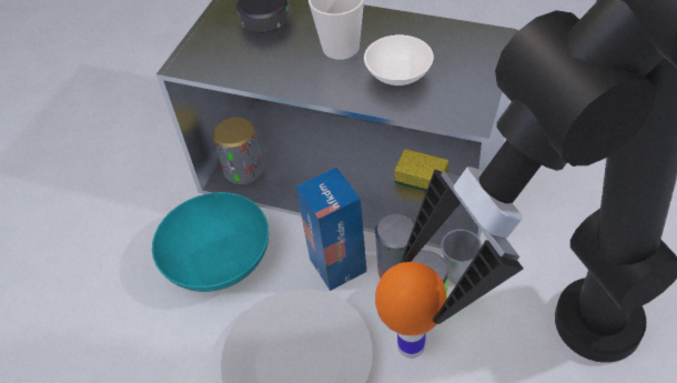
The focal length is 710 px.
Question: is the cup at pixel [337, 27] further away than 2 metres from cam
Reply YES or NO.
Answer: NO.

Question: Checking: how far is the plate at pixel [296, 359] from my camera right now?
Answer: 1.110 metres.

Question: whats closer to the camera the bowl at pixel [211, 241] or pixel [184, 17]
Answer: The bowl at pixel [211, 241].

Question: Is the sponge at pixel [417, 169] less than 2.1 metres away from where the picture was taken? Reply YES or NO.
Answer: YES.

